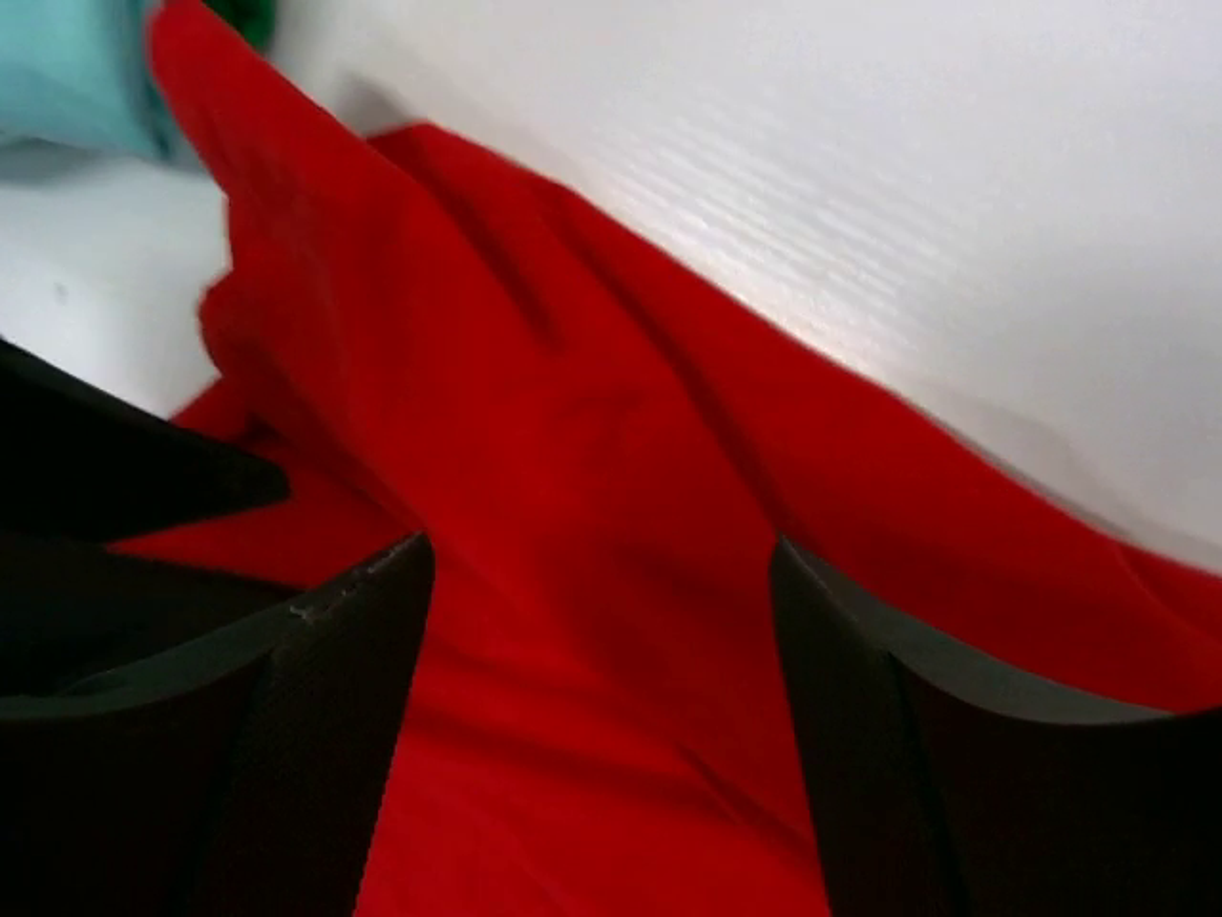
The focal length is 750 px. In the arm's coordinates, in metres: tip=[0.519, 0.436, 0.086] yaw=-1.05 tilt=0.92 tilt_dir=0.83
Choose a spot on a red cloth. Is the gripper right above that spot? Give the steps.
Red cloth: pixel (461, 354)
Going straight down, the gripper lands at: (668, 527)
Error right in the picture ≈ -0.054 m
Error up in the picture ≈ 0.045 m
Picture right, in the arm's axes = (cos(yaw), sin(yaw)) = (cos(-1.05), sin(-1.05)) = (0.498, -0.867)
Picture up, in the arm's axes = (-sin(yaw), cos(yaw)) = (0.867, 0.498)
Move = error right · picture right + error up · picture up = -0.054 · (0.498, -0.867) + 0.045 · (0.867, 0.498) = (0.012, 0.069) m
Target = tip + move = (0.519, 0.436) + (0.012, 0.069) = (0.531, 0.505) m
Length of the move = √(0.012² + 0.069²) = 0.070 m
Lined up (within 0.02 m)? 0.070 ≥ 0.02, so no
